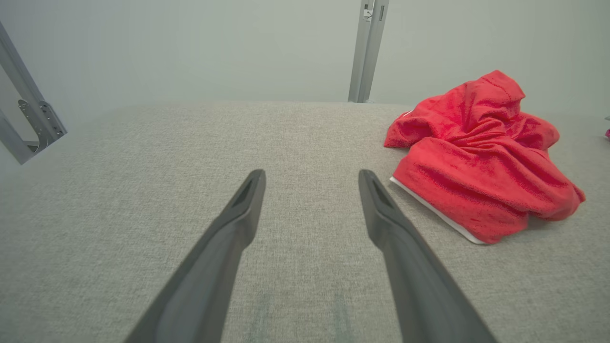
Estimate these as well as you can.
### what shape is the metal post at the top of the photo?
it's long, straight and narrow.

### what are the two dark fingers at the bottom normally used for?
they're used for gripping and picking things up.

### How far do you reckon the garment at <476, 166> is from the spot at pixel <141, 247>? Round it. Tell me briefly.
About 11 inches apart.

### Estimate how far from the lens the spot at pixel <141, 247> is. Round it. Tell me briefly.
Maybe 7 inches.

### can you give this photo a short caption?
crumpled red fabric on a grey surface

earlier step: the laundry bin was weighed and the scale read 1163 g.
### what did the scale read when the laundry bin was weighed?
it read 1163 g.

### The garment at <476, 166>: more than 16 inches from the lens or not? True or false?
False.

